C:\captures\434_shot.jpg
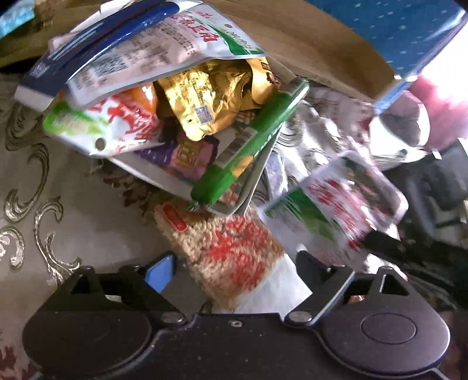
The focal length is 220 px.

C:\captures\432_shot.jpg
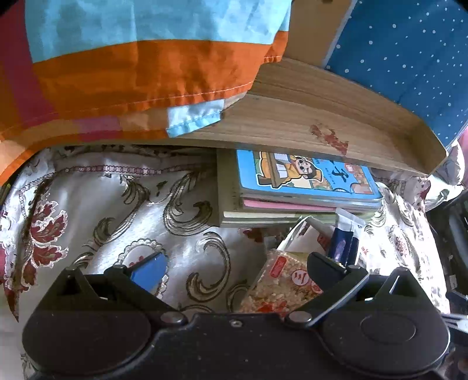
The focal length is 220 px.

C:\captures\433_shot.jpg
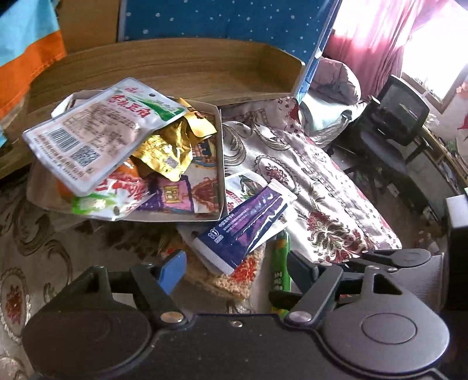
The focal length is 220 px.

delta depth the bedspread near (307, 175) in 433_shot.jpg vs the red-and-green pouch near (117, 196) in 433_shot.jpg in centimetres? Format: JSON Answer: {"answer_cm": 19.0}
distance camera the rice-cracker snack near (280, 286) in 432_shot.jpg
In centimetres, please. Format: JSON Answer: {"answer_cm": 17.3}
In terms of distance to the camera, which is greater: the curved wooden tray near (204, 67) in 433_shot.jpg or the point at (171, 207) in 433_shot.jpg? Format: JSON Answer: {"answer": "curved wooden tray near (204, 67) in 433_shot.jpg"}
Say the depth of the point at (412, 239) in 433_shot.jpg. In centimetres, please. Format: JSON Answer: {"answer_cm": 145.2}
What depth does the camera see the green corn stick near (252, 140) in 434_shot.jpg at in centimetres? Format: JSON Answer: {"answer_cm": 13.8}
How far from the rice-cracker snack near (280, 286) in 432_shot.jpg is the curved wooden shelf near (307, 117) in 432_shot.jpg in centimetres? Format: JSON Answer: {"answer_cm": 24.6}
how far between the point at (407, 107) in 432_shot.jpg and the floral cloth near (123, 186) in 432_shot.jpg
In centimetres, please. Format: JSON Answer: {"answer_cm": 53.2}
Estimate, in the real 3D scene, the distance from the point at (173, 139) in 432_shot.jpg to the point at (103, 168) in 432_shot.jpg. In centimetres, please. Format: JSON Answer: {"answer_cm": 10.1}
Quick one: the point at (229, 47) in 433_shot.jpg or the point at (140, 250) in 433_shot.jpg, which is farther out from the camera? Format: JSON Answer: {"answer": "point at (229, 47) in 433_shot.jpg"}
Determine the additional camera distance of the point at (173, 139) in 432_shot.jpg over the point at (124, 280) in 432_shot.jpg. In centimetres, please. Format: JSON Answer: {"answer_cm": 13.9}
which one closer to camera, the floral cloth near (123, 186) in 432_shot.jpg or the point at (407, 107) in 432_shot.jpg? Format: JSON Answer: {"answer": "floral cloth near (123, 186) in 432_shot.jpg"}
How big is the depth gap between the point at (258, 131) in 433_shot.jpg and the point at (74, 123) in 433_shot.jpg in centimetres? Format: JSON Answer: {"answer_cm": 23.3}
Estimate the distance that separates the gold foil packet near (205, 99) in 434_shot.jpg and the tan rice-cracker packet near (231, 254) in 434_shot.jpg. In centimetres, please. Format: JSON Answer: {"answer_cm": 11.2}
